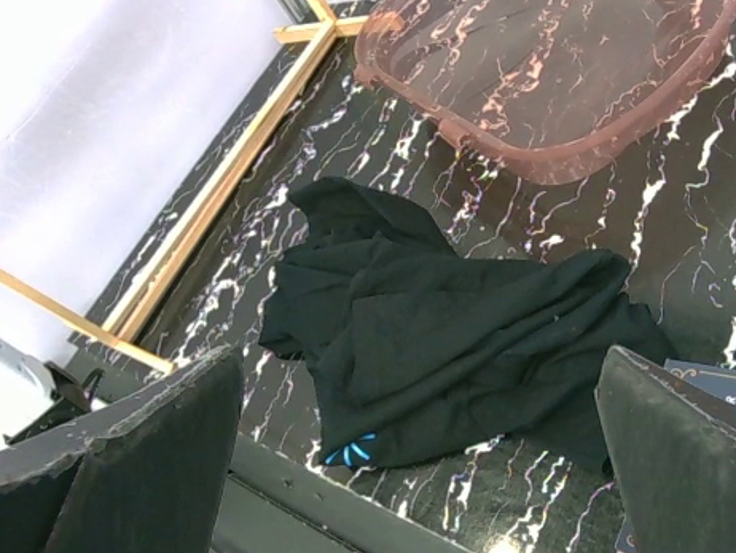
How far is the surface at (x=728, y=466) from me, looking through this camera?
8.1 cm.
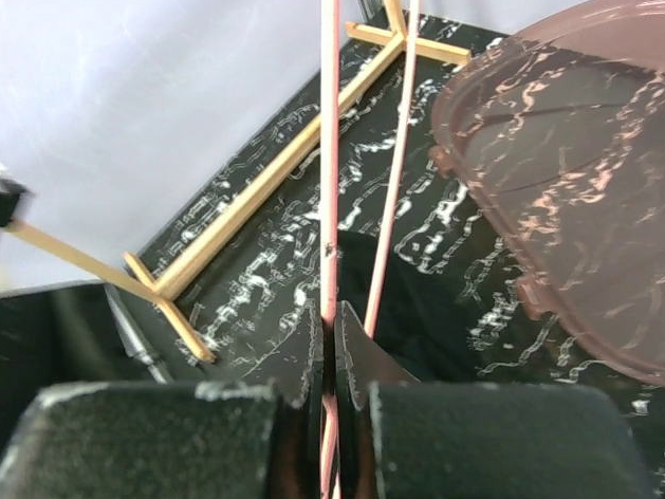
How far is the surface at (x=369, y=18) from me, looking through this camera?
81.2 cm.
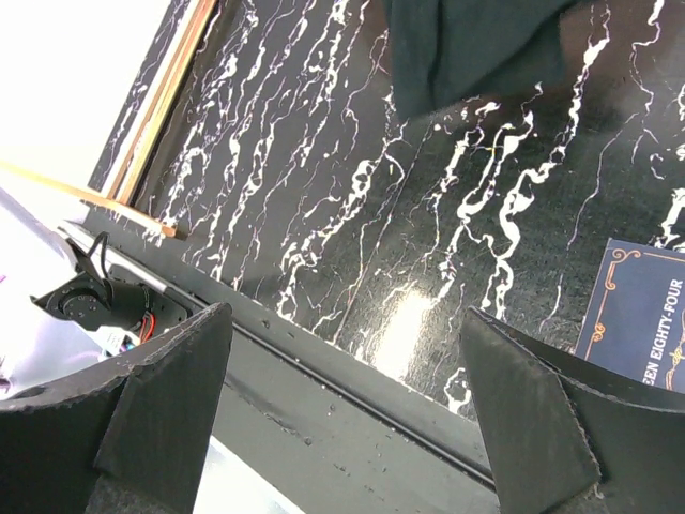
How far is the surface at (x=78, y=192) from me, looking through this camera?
60.2 cm.
